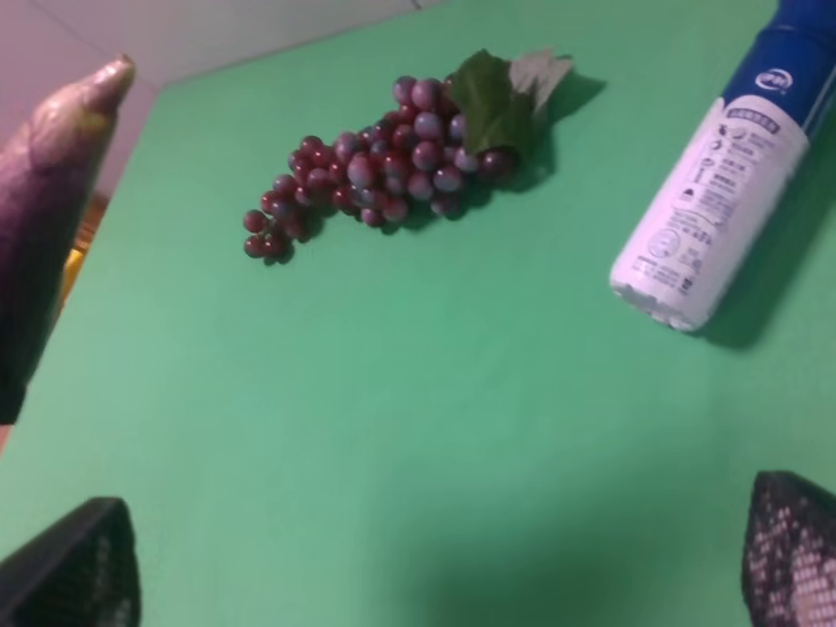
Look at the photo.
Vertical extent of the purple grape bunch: 2.5 in
